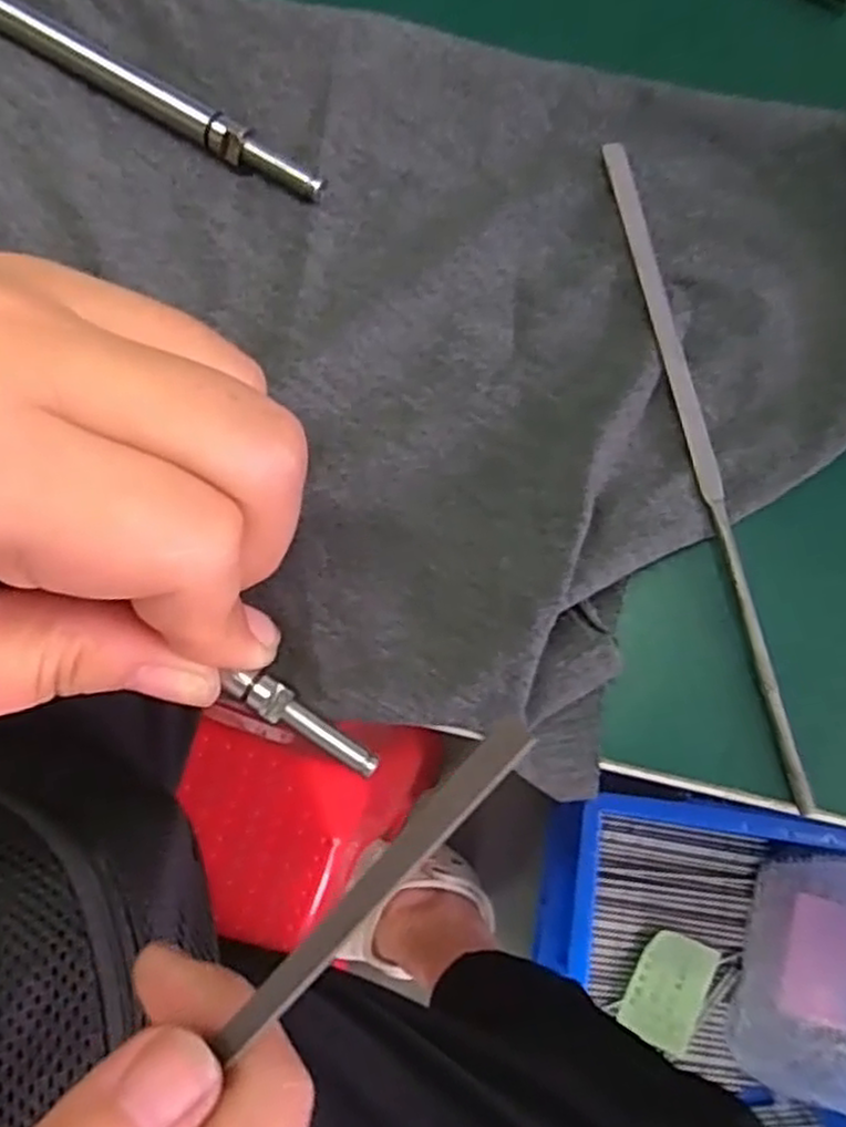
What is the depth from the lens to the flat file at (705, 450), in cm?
15.8
